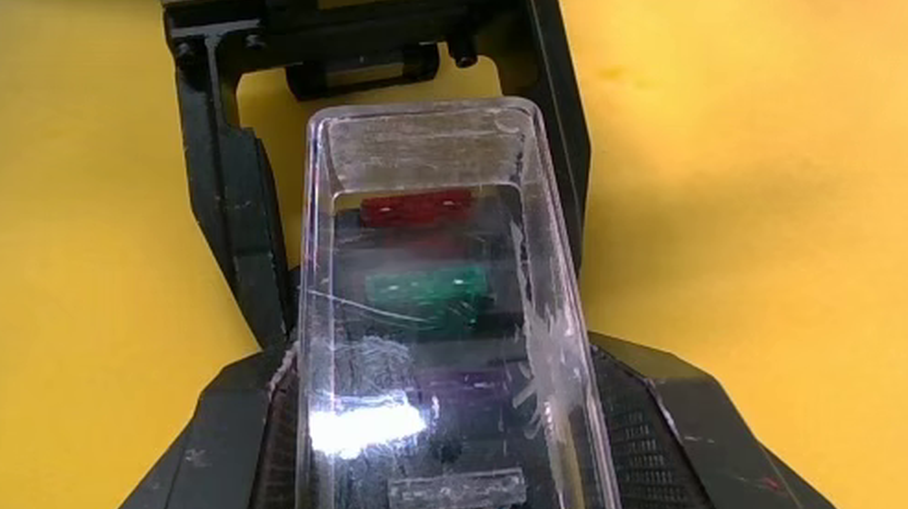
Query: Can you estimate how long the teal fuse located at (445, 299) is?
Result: I make the teal fuse located at (445, 299) about 0.016m.
